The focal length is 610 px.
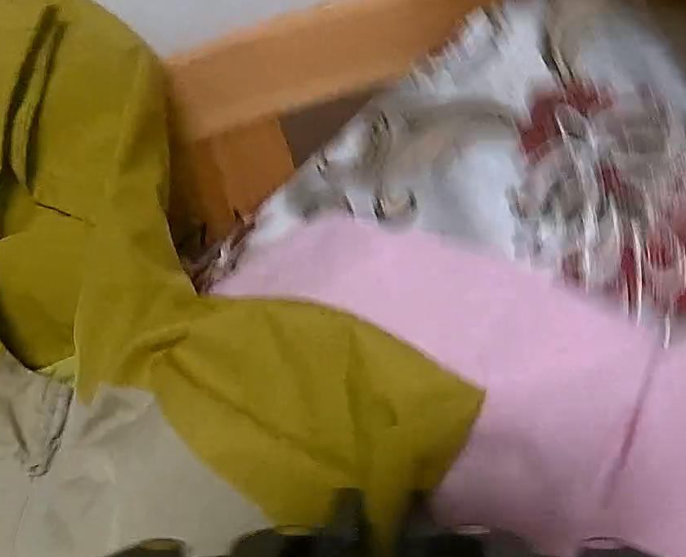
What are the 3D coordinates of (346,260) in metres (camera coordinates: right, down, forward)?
(0.001, -0.007, 0.237)

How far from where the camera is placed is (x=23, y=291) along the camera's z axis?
0.312m

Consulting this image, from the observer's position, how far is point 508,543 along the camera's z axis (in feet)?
0.289

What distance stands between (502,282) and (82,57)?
275mm

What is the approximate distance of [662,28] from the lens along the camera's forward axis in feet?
0.670

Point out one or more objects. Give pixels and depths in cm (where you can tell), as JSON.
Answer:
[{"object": "shoulder", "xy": [324, 396]}, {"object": "patterned pillow", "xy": [577, 159], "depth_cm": 19.8}]

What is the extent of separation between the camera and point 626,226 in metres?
0.178

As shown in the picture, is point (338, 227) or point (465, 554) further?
point (338, 227)

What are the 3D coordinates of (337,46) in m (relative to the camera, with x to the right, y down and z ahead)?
(-0.005, -0.138, 0.345)

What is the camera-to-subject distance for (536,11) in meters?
0.233

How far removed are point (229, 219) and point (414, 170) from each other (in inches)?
6.92

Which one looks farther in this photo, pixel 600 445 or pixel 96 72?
pixel 96 72

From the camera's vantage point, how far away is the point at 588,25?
0.709 ft

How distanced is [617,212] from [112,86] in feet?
0.891

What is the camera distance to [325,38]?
34.3cm

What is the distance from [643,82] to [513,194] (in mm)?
67

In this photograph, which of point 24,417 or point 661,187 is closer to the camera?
point 661,187

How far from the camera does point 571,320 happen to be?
0.551 ft
